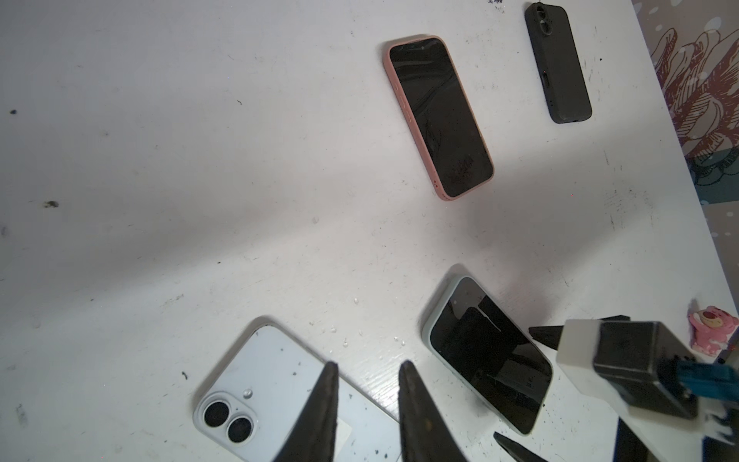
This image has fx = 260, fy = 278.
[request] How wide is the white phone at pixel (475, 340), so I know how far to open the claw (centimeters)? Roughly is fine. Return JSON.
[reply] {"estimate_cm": 8}
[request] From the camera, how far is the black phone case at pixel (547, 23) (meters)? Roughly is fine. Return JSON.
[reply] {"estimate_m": 0.34}
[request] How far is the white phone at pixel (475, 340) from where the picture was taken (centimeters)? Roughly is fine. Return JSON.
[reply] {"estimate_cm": 24}
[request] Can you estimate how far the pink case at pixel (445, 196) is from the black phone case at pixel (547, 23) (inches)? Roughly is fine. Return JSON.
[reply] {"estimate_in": 11}
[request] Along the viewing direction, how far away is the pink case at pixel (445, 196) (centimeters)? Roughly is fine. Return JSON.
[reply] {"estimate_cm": 25}
